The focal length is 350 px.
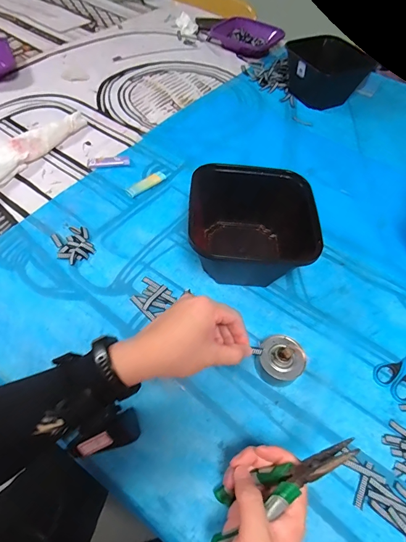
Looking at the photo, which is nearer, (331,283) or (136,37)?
(331,283)

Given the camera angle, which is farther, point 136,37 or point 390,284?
point 136,37

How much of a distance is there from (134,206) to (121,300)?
0.645ft

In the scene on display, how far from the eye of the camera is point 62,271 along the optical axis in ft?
1.758

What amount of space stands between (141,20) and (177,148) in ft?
2.424

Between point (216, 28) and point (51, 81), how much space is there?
54.6 centimetres

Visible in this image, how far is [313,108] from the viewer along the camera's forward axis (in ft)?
2.887

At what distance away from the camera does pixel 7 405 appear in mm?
344

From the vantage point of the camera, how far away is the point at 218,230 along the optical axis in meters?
0.603

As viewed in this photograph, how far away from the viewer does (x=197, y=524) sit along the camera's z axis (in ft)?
1.226

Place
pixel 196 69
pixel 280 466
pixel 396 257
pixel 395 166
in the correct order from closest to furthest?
pixel 280 466 < pixel 396 257 < pixel 395 166 < pixel 196 69

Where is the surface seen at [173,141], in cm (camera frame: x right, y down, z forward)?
(-6.4, -27.6, 75.1)

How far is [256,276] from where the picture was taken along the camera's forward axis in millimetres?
544

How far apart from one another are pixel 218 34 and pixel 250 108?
0.425 m

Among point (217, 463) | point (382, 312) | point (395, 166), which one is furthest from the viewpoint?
point (395, 166)

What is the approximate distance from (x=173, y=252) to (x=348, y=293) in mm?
287

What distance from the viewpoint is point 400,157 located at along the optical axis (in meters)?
0.796

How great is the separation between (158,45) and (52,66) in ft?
1.020

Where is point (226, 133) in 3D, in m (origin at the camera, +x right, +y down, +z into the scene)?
(0.052, -0.302, 0.775)

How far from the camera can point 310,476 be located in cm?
32.8

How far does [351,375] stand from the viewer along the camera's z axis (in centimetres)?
48.4

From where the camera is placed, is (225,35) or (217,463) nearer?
(217,463)

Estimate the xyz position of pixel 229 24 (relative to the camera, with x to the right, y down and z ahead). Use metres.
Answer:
(0.084, -0.769, 1.103)
